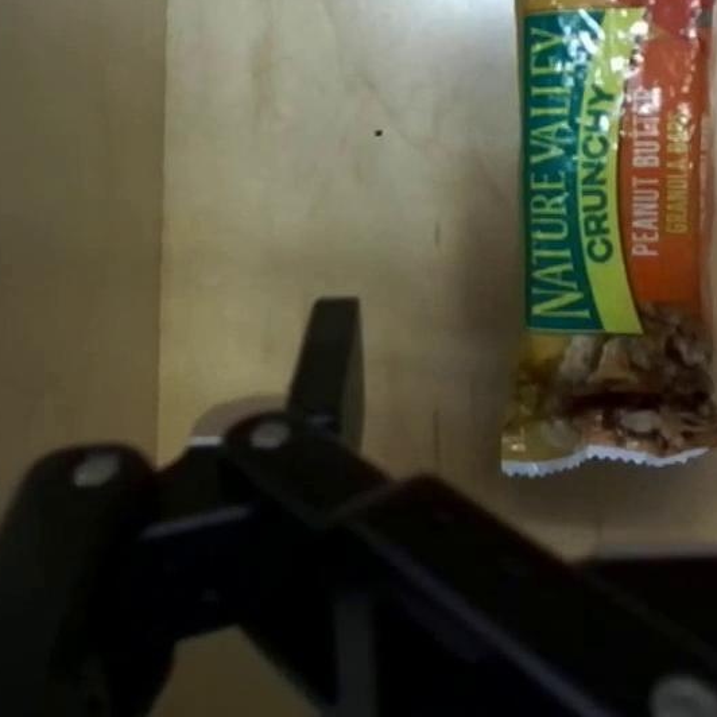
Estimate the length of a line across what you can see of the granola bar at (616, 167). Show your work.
Physical size ≈ 3.9 cm
Edges: (520, 167), (712, 167)
Size in the image = 712 - 520 = 192 px
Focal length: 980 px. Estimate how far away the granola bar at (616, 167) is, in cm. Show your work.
Distance from the camera = focal length · physical size / size in the image = 980 · 3.9 / 192 = 19.9 cm
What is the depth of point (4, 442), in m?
0.193
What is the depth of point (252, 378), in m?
0.250
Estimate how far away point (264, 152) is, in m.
0.243
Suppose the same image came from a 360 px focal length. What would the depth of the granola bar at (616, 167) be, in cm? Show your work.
Distance from the camera = focal length · physical size / size in the image = 360 · 3.9 / 192 = 7.3 cm
